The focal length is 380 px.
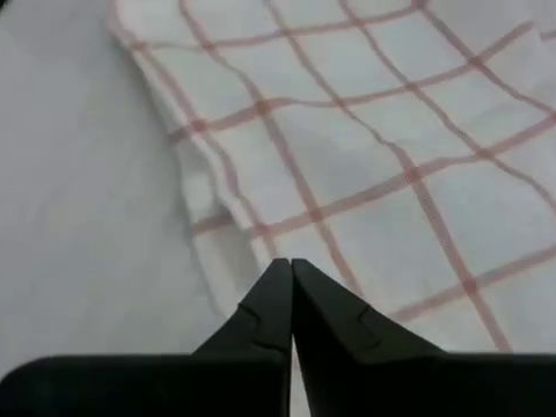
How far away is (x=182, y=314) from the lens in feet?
0.582

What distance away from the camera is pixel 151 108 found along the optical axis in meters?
0.213

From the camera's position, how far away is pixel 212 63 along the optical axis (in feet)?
0.769

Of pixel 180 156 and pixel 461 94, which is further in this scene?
pixel 461 94

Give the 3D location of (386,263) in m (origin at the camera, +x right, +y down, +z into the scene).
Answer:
(0.059, 0.030, 0.211)

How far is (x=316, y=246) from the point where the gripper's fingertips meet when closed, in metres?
0.098

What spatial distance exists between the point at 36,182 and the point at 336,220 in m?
0.160

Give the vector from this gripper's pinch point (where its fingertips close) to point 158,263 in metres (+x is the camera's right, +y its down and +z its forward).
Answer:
(-0.063, 0.008, 0.074)

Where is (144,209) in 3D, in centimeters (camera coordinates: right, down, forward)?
(-7.0, 0.0, 19.1)

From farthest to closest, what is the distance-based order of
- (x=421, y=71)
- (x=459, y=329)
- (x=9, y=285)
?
1. (x=421, y=71)
2. (x=459, y=329)
3. (x=9, y=285)

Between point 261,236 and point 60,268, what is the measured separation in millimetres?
99

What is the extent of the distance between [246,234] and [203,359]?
164 mm

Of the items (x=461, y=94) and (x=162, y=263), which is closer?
(x=162, y=263)

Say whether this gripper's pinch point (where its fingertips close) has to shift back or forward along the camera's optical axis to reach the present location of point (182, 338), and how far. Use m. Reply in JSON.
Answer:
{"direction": "forward", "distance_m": 0.064}

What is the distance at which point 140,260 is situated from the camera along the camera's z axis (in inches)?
7.16

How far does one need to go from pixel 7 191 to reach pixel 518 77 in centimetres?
34.4

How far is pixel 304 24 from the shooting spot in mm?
263

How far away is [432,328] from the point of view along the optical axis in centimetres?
20.3

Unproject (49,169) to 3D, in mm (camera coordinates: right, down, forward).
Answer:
(-119, -20, 187)

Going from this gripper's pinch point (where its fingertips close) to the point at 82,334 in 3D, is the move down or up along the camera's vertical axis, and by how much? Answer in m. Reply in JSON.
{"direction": "down", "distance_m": 0.038}

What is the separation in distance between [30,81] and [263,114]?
134mm

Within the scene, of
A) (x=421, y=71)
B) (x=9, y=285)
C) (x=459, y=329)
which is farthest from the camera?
(x=421, y=71)

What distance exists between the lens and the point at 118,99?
21.1cm

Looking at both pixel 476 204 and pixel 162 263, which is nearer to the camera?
pixel 162 263

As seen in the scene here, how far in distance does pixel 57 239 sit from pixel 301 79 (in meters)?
0.172

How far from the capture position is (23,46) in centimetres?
20.9

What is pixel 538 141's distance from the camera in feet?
0.883
